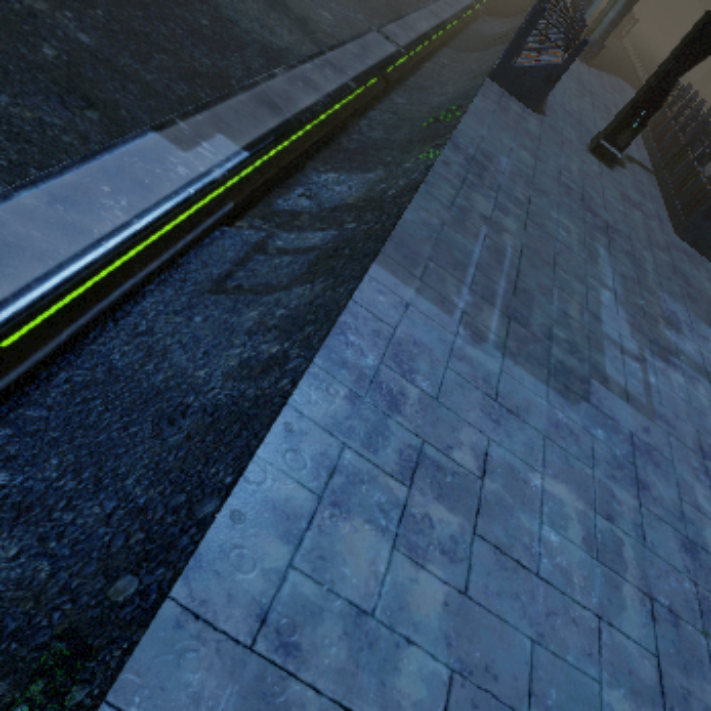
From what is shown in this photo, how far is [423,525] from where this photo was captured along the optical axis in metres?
3.23

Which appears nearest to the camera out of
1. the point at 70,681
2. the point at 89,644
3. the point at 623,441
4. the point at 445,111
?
the point at 70,681

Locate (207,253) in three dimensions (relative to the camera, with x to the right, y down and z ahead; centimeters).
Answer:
(-127, -85, 565)

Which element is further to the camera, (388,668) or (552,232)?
(552,232)

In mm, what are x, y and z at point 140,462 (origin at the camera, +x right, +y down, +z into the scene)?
(-1144, 574, 3389)

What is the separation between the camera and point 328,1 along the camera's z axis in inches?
553

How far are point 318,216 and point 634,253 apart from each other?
468cm

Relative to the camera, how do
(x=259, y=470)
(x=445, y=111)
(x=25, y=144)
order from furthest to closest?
1. (x=445, y=111)
2. (x=25, y=144)
3. (x=259, y=470)

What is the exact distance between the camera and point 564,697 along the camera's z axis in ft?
9.66

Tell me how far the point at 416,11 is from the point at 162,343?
40.3 ft

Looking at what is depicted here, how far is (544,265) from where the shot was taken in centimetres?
679

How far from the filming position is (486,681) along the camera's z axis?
277 centimetres

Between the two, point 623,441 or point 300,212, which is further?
point 300,212

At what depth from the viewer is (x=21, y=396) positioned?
373 centimetres

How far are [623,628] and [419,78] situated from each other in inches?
468

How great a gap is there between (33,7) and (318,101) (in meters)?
3.13

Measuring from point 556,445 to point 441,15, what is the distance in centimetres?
1372

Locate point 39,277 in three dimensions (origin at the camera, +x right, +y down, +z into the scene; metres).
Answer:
(-1.70, -0.40, 3.49)

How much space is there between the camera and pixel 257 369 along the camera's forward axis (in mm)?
4046

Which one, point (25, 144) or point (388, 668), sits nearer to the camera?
point (388, 668)

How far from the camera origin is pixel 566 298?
650 centimetres

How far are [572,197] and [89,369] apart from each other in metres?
7.27

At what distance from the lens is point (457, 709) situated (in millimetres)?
2586
